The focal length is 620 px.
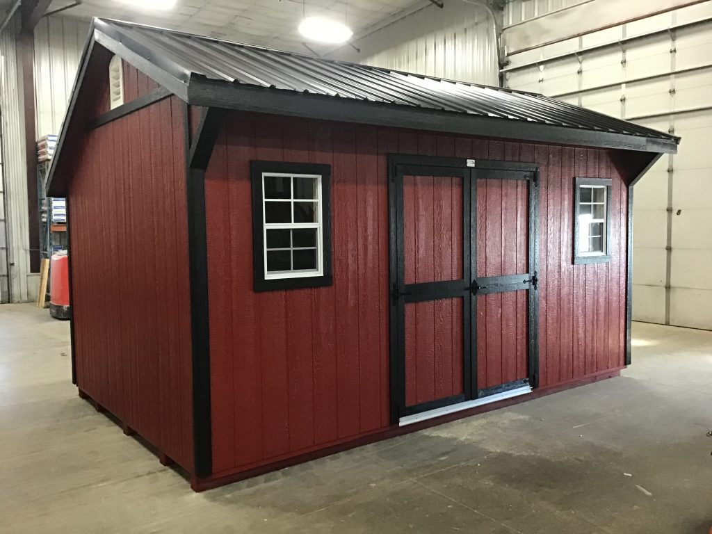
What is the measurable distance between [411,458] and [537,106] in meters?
4.01

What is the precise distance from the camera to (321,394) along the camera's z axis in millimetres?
4688

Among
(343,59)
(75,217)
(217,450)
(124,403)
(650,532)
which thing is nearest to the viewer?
(650,532)

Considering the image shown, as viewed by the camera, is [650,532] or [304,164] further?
[304,164]

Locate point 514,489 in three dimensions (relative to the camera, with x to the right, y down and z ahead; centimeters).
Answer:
(105, 147, 409)

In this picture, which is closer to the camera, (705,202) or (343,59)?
(705,202)

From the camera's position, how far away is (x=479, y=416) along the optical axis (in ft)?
18.5

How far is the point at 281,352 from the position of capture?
4.47 meters

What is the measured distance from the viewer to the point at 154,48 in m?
4.14

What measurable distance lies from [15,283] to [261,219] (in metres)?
11.7

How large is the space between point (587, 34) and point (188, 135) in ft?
29.9

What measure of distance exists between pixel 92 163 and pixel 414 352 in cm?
338

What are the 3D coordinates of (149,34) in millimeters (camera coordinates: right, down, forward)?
(-1633, -1843, 4887)

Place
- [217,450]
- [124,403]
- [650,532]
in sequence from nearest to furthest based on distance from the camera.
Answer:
1. [650,532]
2. [217,450]
3. [124,403]

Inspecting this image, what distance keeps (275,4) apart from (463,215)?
9893 mm

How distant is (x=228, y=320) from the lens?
13.8 ft

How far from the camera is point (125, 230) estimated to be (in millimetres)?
5055

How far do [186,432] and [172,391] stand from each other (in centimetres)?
34

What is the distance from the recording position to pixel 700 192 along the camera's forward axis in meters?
9.68

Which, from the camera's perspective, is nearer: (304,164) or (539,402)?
(304,164)

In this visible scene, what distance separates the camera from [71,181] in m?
6.25

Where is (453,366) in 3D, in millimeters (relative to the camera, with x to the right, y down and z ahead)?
(878, 890, 5543)

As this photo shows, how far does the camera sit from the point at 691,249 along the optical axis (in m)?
9.84
